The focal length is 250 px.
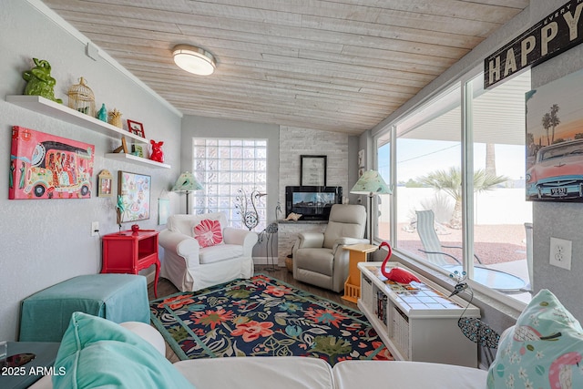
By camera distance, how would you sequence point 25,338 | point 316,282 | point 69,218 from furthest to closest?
point 316,282
point 69,218
point 25,338

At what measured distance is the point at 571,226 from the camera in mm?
1108

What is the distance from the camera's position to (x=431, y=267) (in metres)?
2.25

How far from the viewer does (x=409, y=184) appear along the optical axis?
2.84 m

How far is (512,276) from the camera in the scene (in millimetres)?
1618

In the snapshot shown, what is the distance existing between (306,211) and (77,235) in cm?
295

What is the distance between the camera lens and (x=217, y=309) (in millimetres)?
2527

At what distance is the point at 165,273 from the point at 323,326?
7.68ft

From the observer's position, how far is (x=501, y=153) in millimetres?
1661

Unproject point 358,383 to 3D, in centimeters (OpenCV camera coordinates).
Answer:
(25, 71, 93)

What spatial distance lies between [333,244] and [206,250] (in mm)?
1679

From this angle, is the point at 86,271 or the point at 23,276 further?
the point at 86,271

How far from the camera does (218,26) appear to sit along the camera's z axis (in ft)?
6.05

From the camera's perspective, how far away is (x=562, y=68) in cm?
115

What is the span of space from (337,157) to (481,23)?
280 cm

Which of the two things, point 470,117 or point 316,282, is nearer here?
point 470,117

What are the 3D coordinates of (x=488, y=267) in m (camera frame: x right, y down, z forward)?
(1.40, 0.52, 1.76)

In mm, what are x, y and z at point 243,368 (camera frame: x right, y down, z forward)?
(-188, 683, 972)

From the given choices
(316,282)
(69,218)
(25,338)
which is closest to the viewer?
(25,338)

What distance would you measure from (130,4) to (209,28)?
0.53 metres

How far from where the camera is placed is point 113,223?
261 cm

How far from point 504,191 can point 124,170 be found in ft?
11.5

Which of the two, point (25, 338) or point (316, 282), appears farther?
point (316, 282)
